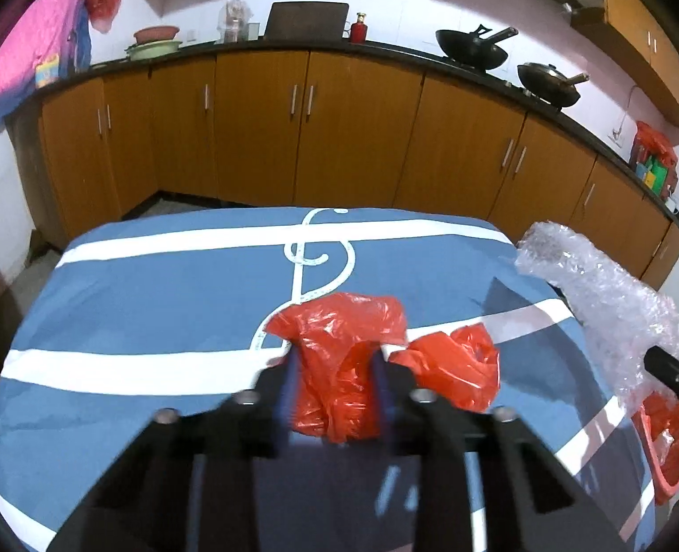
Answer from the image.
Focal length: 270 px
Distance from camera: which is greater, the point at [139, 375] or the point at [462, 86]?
The point at [462, 86].
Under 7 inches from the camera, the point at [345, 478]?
Yes.
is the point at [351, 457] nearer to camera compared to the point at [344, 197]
Yes.
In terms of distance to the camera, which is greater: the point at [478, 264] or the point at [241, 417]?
The point at [478, 264].
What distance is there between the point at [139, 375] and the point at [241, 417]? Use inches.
4.3 inches.
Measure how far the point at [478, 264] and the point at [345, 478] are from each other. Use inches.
9.2 inches.
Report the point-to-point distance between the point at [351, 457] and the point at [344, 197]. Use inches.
38.5 inches.
